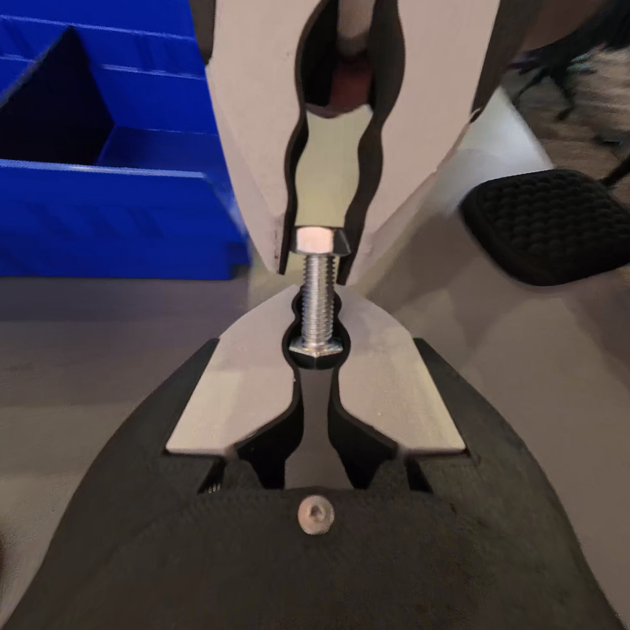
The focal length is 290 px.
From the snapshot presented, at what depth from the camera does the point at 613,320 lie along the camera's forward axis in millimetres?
249

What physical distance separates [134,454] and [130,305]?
179mm

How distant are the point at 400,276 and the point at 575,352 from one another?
0.15 metres

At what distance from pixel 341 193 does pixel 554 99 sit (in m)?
2.90

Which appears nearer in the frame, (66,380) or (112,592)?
(112,592)

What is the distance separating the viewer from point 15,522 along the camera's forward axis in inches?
5.83

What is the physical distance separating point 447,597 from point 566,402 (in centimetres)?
23.6

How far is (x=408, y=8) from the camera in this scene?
0.229 ft

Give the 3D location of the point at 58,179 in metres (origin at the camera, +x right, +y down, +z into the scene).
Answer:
(-0.115, -0.062, 0.132)

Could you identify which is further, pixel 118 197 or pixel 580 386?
pixel 580 386

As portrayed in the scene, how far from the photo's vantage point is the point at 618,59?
2613 mm

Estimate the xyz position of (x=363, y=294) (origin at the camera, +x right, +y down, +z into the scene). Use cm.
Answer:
(4.0, -1.8, 23.6)

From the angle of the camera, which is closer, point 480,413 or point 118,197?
point 480,413

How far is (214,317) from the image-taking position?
21.3 centimetres

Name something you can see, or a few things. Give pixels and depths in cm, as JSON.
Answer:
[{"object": "grey worktop", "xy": [64, 396], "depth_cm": 17.8}, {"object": "nut", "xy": [318, 241], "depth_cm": 8.0}, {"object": "blue bin", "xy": [83, 208], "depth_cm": 15.0}, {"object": "bolt", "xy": [318, 302], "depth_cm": 8.7}]

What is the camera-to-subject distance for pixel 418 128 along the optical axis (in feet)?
0.25

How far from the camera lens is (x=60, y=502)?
15.4 centimetres

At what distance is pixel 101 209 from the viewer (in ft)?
0.49
